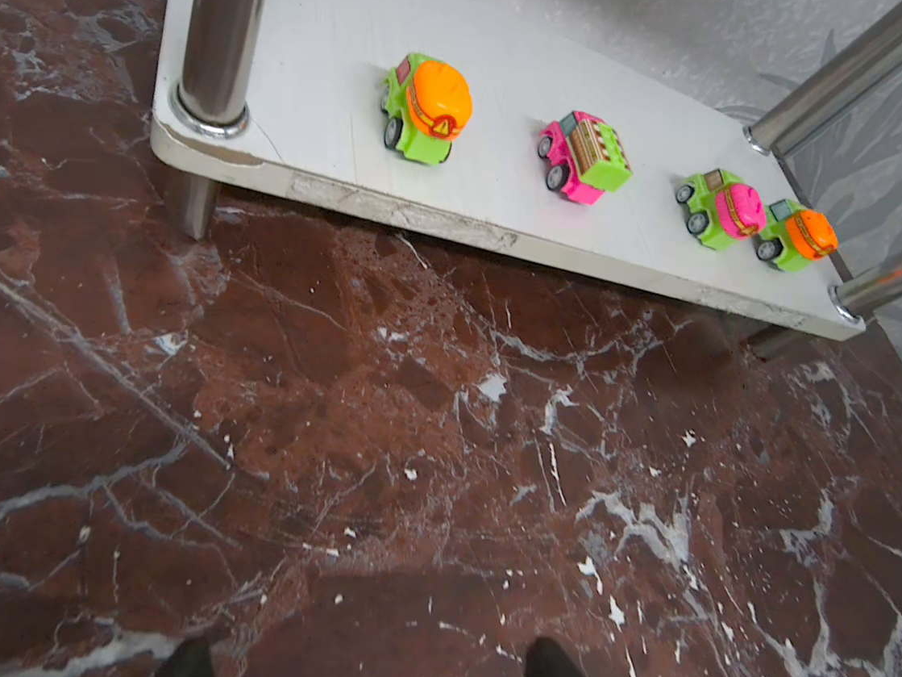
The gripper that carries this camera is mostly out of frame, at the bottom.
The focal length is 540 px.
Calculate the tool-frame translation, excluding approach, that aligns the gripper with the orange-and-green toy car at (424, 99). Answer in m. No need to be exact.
Shift 0.02 metres to the right and 0.08 metres up.
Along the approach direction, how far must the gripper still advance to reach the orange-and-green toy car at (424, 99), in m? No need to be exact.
Approximately 0.19 metres.
